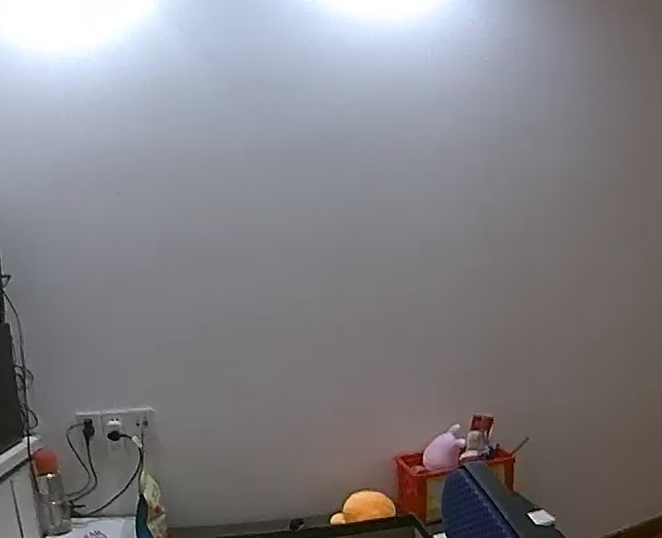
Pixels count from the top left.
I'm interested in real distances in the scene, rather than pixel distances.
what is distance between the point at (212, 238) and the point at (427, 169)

The segment joining the point at (212, 238) and the point at (427, 169) has a length of 0.710 metres.

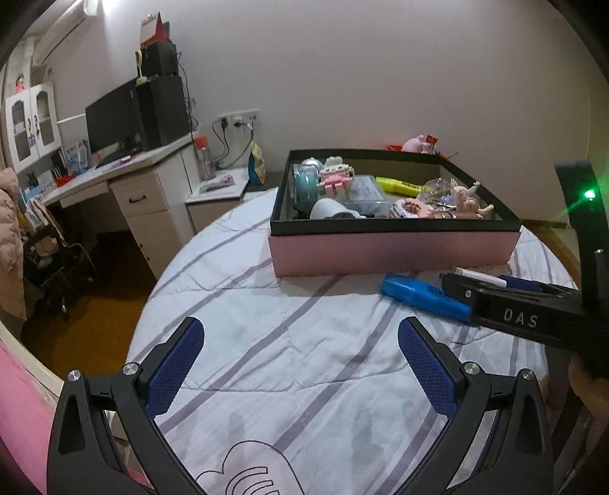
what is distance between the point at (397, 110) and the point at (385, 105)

The segment joining the point at (397, 110) and the point at (385, 105) has a length of 0.082 metres.

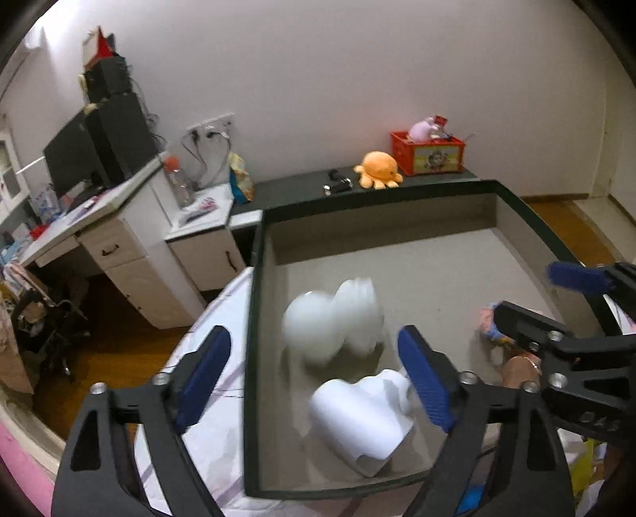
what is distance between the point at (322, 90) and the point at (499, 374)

The segment joining the point at (322, 90) and the point at (499, 374) has a length of 1.146 metres.

